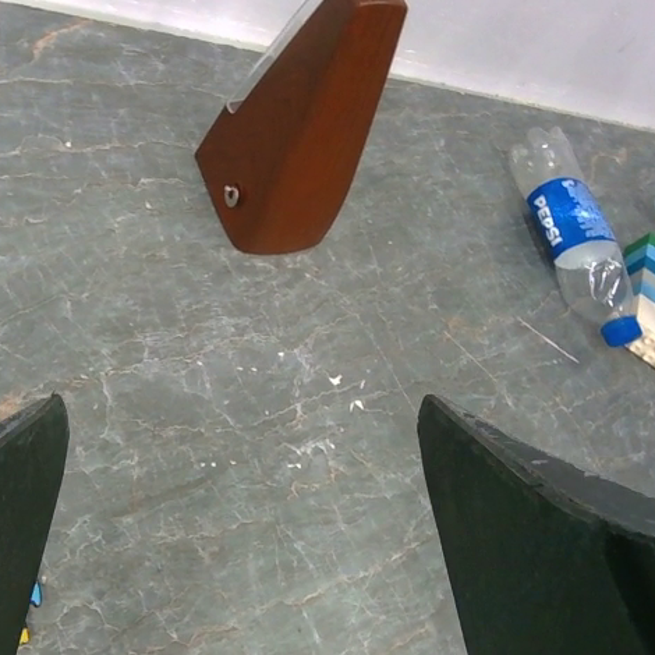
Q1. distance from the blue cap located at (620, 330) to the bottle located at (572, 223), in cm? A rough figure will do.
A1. 11 centimeters.

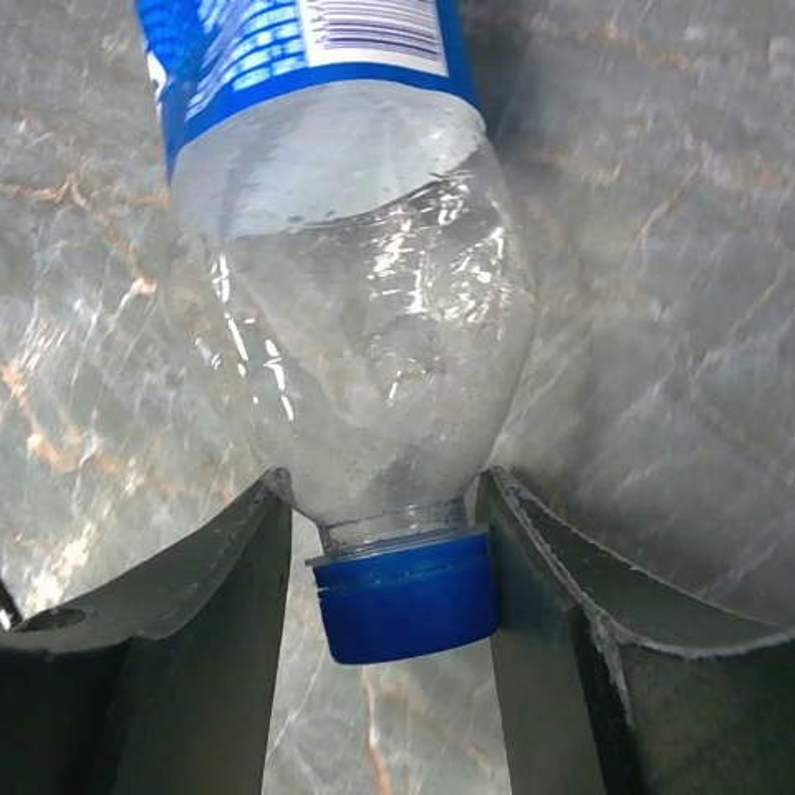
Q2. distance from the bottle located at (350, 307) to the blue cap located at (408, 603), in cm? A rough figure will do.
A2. 5 centimeters.

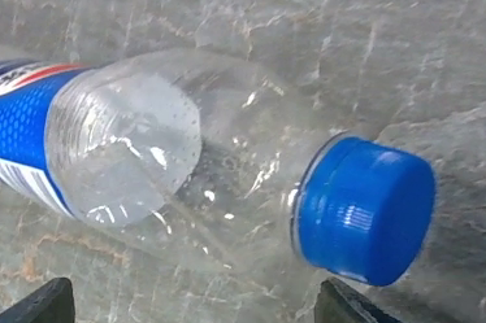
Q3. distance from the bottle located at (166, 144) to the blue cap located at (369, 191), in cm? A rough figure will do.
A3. 5 centimeters.

